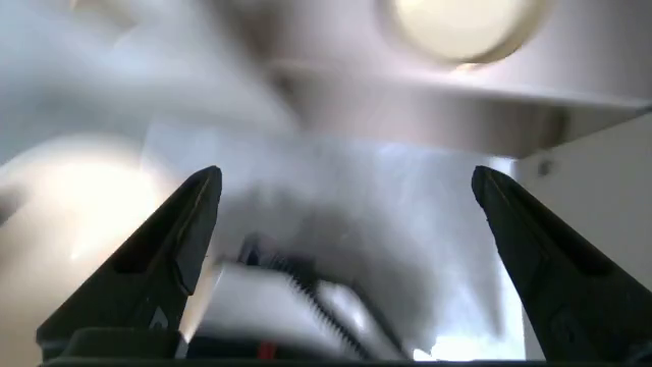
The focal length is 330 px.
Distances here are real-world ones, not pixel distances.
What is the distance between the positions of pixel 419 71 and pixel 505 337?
2.045 feet

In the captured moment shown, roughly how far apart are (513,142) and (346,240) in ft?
1.262

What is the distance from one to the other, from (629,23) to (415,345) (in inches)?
25.48

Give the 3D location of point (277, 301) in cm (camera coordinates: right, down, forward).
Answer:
(-7.3, 18.3, 51.8)

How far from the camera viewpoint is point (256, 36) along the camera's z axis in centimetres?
35.0

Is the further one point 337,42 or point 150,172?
point 150,172

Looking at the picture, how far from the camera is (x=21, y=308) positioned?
595 millimetres

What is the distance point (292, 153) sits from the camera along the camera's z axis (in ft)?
2.571

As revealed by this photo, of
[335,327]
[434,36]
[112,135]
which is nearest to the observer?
[434,36]

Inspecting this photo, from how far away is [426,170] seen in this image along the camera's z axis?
74.4cm

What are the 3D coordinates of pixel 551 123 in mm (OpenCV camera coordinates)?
(323, -85, 471)

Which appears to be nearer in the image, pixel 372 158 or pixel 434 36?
pixel 434 36

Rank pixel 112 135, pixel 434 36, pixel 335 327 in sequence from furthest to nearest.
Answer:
pixel 112 135 → pixel 335 327 → pixel 434 36

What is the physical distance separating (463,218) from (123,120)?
2.555ft

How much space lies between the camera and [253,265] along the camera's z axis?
547mm

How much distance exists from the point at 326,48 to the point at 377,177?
1.474 feet

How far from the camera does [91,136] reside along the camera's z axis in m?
0.669

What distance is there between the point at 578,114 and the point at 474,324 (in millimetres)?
477

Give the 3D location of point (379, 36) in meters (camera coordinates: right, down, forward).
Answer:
(0.055, -0.148, 0.333)

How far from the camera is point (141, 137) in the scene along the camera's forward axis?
0.794 m

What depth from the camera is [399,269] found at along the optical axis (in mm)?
730

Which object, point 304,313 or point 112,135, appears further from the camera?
point 112,135

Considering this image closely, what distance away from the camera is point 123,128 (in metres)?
0.741
